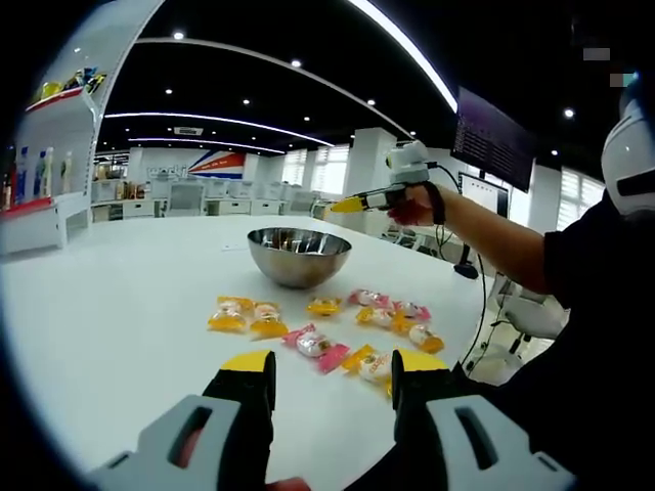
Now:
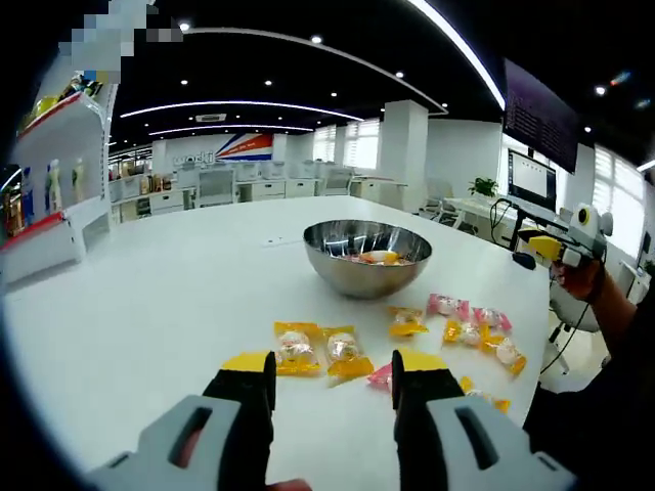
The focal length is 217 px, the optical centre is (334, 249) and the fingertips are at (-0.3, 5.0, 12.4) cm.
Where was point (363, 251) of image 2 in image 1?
[298, 251]
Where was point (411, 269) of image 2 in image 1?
[331, 260]
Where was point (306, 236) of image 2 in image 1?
[250, 236]
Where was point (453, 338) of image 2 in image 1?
[365, 318]
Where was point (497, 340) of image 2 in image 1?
[411, 325]
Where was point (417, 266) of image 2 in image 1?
[336, 258]
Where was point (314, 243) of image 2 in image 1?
[256, 241]
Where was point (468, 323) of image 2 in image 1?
[381, 309]
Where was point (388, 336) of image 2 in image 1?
[307, 314]
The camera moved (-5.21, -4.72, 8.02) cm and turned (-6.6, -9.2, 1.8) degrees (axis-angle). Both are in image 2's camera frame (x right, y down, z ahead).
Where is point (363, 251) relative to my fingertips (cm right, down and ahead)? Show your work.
In image 1: (298, 251)
Lens distortion: small
Without the rotation = (298, 251) rotated by (6.6, 9.2, -1.8) degrees = (333, 227)
Disparity in x = 333 − 363 = -30 px
Pixels from centre = 333 − 334 = -1 px
Depth = (focal length × move right − pixels from centre × move ahead) ÷ disparity = (217 × (-5.21) − (-1) × 8.02) ÷ (-30) = (-1130.57 − (-8.02)) ÷ (-30) = -1122.55 ÷ (-30) = 37.4 cm
Right of the camera = (x − centre x) × depth ÷ focal length = (363 − 334) × 37.4 ÷ 217 = 5.0 cm
Down from the camera = (y − centre y) × depth ÷ focal length = (251 − 249) × 37.4 ÷ 217 = 0.3 cm
Offset = (right, down, depth) − fingertips = (5.0, 0.3, 37.4) − (-0.3, 5.0, 12.4) = (5.3, -4.7, 25.0) cm
If I closed now, would that point be between the fingertips? no
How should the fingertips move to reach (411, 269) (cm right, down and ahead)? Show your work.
In image 1: (331, 260)
Lens distortion: too large to triangulate
Depth by eye ≈ 25.5 cm
Right of the camera ≈ 9.6 cm
Down from the camera ≈ 2.5 cm
Offset = (right, down, depth) − fingertips = (9.6, 2.5, 25.5) − (-0.3, 5.0, 12.4) = (9.9, -2.5, 13.1) cm
If I closed now, would that point be between the fingertips? no
